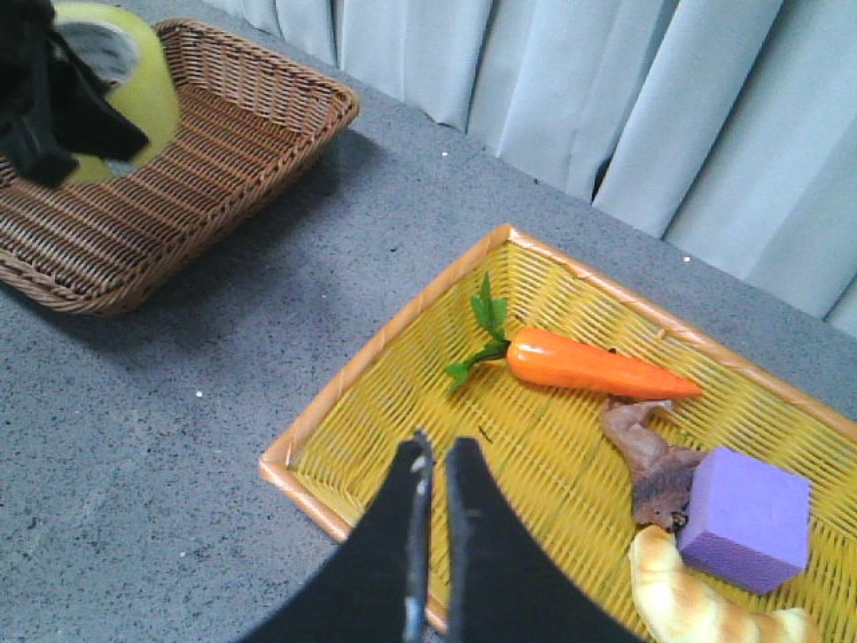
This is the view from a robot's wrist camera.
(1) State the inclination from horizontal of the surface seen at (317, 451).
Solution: 55 degrees
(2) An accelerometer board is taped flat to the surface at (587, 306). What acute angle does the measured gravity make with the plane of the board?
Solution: 27 degrees
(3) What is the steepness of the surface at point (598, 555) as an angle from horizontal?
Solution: 1 degree
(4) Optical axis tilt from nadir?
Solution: 40 degrees
